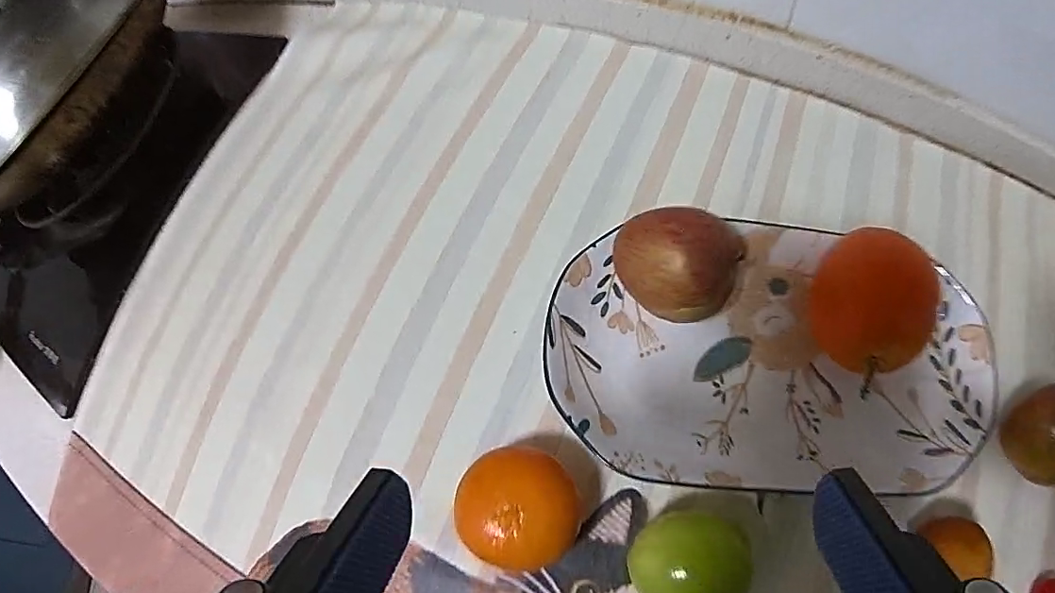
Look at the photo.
### To touch the brown fruit located at 1047,430 and then the orange located at 518,498, should the gripper travel to the left or right?
left

### Coming at the orange located at 518,498 from the side opposite the brown fruit located at 1047,430: is that the left or right in the camera image?
left

